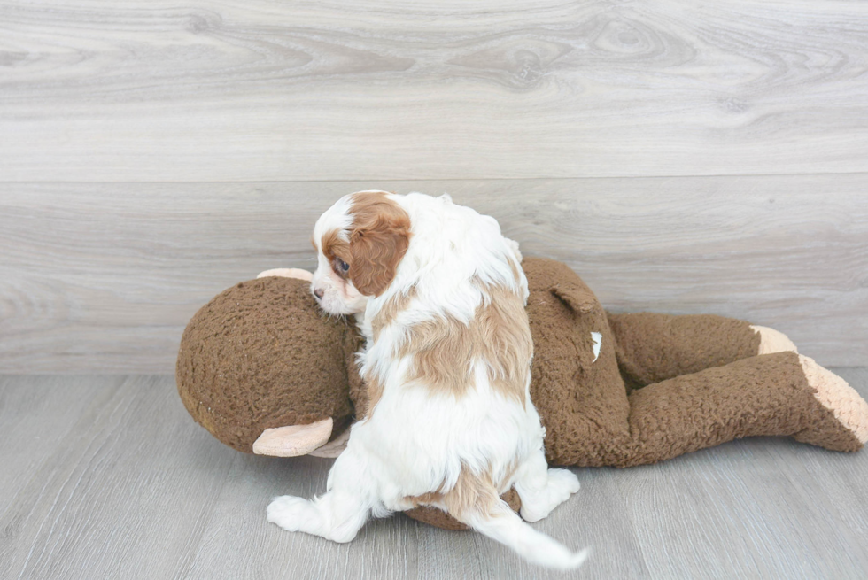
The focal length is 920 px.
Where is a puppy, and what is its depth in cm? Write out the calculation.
Location: (432, 375)
Edges: (400, 197), (461, 521)
Span in pixels = √((461 - 400)² + (521 - 197)²) = 330 px
True span ≈ 25.0 cm
Distance from the camera = focal length × true span / span in pixels = 920 × 25.0 / 330 = 69.7 cm
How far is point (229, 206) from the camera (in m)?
0.899
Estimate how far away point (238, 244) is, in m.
0.915
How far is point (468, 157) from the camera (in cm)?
87.2
